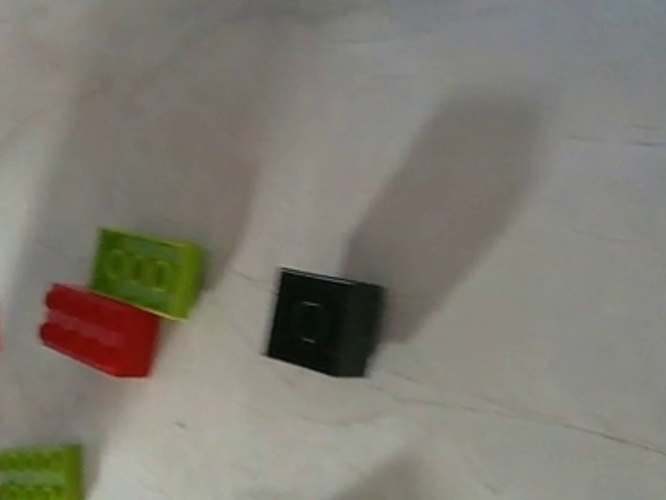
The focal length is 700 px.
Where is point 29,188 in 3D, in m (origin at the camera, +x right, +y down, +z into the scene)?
(-0.177, -0.036, 0.393)

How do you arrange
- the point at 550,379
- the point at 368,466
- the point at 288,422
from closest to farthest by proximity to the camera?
the point at 550,379
the point at 368,466
the point at 288,422

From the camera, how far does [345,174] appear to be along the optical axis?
0.261 metres

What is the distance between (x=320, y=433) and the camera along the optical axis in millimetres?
251

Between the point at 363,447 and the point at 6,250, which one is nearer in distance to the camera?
the point at 363,447

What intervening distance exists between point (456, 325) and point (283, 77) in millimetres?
125

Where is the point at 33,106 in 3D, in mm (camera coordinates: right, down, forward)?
(-178, -86, 402)

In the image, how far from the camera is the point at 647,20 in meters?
0.208

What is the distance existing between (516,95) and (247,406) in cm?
14.9

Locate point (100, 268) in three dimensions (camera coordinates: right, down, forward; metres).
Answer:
(-0.109, 0.009, 0.320)

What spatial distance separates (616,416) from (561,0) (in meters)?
0.123

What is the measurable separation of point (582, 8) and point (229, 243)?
15.3cm

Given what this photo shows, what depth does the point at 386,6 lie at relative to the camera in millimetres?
261

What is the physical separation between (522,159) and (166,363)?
172mm

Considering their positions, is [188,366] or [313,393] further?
[188,366]

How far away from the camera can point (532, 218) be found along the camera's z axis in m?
0.218

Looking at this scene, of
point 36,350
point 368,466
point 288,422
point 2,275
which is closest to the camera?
point 368,466

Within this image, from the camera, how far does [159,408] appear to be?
30.2cm

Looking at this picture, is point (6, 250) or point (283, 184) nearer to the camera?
point (283, 184)

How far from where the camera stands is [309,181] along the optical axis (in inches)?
10.64

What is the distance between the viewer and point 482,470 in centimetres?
21.5

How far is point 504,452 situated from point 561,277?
0.054m

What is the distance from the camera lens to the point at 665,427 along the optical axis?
0.621 ft
